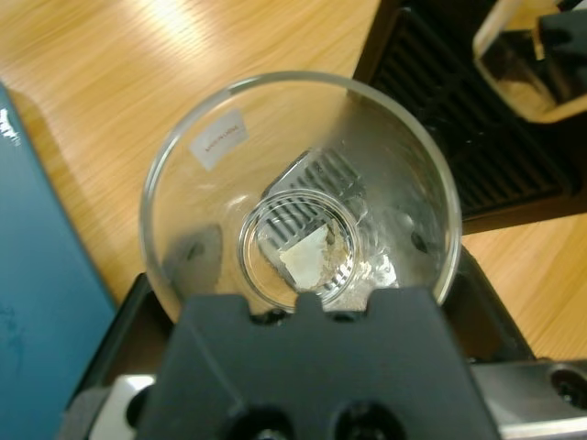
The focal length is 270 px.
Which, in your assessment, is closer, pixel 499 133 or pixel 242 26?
pixel 499 133

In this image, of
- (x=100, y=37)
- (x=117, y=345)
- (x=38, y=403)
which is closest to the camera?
(x=117, y=345)

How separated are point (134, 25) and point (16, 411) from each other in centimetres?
24.4

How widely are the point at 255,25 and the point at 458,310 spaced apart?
0.720ft

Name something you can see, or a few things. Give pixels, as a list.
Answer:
- clear empty glass cup (298, 196)

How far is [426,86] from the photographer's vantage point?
0.089m

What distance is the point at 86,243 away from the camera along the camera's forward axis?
156 millimetres

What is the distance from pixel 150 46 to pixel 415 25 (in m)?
0.180

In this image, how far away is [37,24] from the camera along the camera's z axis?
17.2 cm

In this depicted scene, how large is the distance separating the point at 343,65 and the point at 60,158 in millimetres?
195

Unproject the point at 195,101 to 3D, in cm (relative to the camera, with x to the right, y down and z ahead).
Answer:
(-6.8, -8.9, 17.8)

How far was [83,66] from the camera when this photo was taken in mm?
172

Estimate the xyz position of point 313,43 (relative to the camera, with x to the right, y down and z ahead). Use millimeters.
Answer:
(10, -140, 196)

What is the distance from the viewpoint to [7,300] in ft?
0.474

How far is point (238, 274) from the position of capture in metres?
0.139

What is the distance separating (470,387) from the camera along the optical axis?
4.2cm

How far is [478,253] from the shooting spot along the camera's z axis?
0.611 ft
